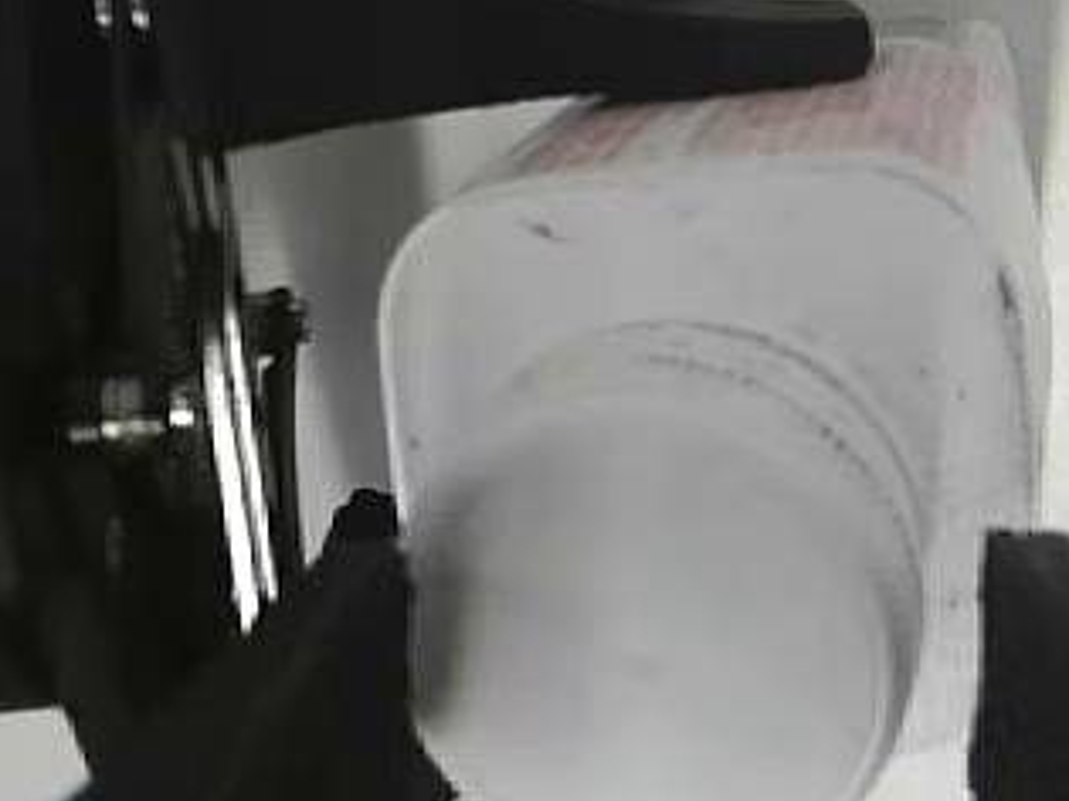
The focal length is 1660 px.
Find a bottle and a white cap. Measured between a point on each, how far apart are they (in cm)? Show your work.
Bottle: at (714, 358), depth: about 12.1 cm
White cap: at (670, 578), depth: about 11.0 cm
Difference across the image: about 1.5 cm
Depth difference = 12.1 - 11.0 = 1.1 cm
Straight-line distance = sqrt(difference across the image^2 + depth difference^2) = sqrt(1.5^2 + 1.1^2) = 1.9 cm
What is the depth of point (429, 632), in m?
0.117
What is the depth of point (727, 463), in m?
0.111
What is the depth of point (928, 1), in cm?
22.2
